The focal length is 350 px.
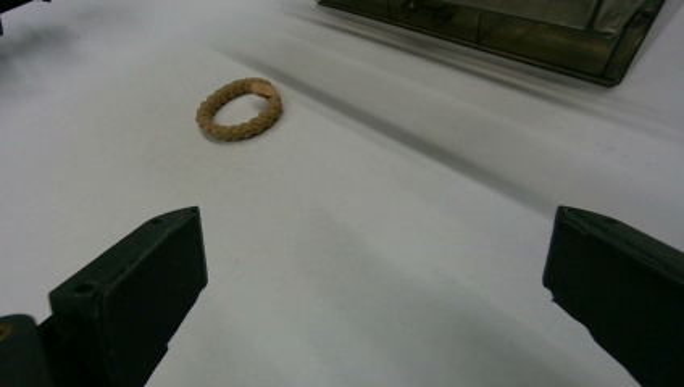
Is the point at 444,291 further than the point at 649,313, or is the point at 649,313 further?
the point at 444,291

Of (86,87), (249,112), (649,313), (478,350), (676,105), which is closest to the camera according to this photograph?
(649,313)

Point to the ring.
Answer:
(239, 107)

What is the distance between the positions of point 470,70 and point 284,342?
0.605 feet

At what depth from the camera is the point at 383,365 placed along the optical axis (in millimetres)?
122

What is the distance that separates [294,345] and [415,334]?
45 mm

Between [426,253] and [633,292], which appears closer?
[633,292]

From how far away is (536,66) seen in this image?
0.205m

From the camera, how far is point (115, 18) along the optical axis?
37.3 centimetres

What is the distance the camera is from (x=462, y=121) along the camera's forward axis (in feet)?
0.617

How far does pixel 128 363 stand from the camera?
0.060 m

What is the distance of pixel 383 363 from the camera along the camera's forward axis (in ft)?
0.400

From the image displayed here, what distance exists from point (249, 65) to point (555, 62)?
0.664 feet

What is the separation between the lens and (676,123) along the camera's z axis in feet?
0.535

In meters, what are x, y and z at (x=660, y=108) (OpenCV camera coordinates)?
(0.156, -0.041, 0.170)

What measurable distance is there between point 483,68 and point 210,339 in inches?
8.13

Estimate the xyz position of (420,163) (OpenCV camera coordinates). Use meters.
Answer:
(0.039, -0.015, 0.175)

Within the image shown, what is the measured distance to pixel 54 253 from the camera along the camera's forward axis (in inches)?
7.07
